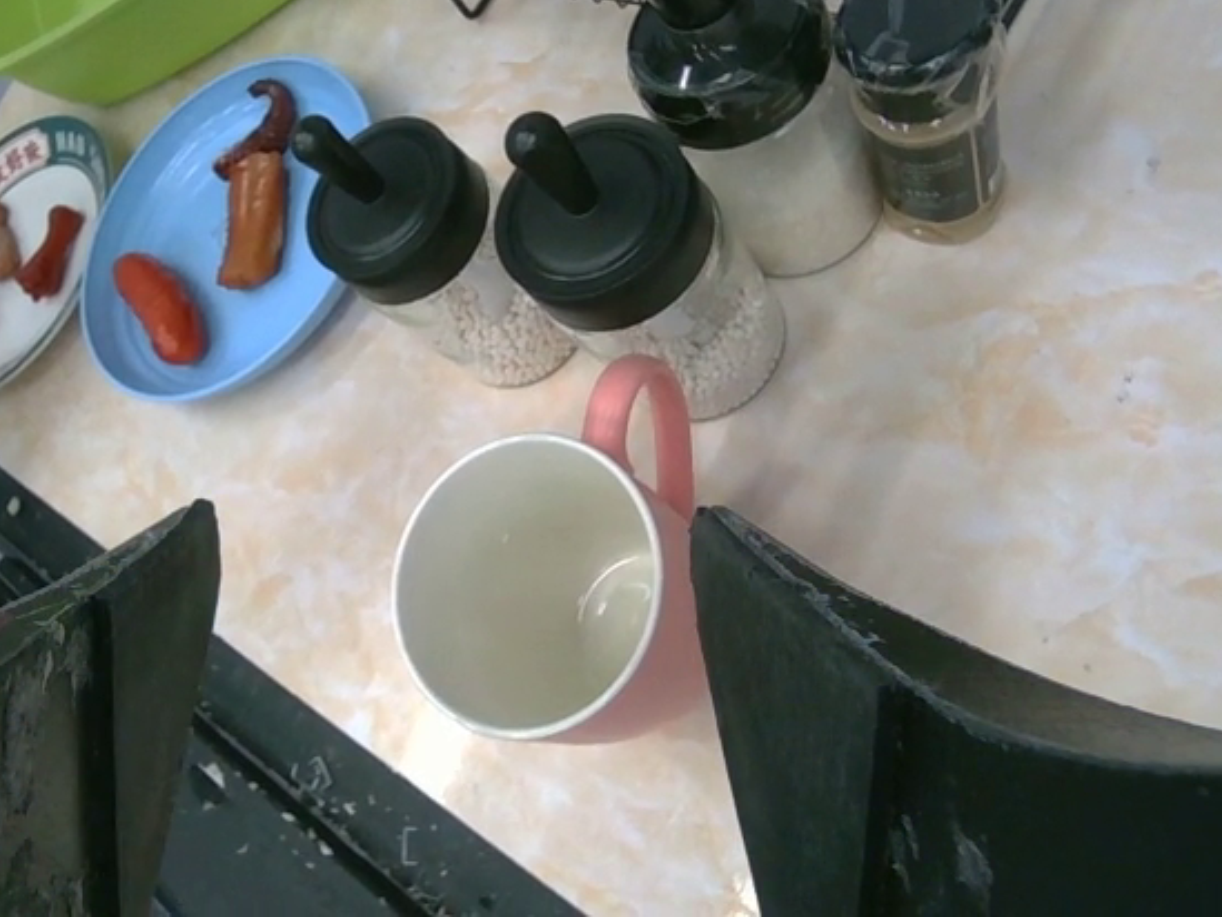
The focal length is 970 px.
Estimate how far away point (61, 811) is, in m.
0.091
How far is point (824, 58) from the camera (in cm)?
27.7
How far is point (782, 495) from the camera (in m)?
0.335
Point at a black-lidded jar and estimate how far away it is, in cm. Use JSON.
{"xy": [920, 14], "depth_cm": 25.2}
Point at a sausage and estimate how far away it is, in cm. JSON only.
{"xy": [154, 292], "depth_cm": 50.2}
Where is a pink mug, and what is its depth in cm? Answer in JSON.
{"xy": [539, 573], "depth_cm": 32.0}
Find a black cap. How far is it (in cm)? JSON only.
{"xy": [606, 205], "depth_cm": 27.4}
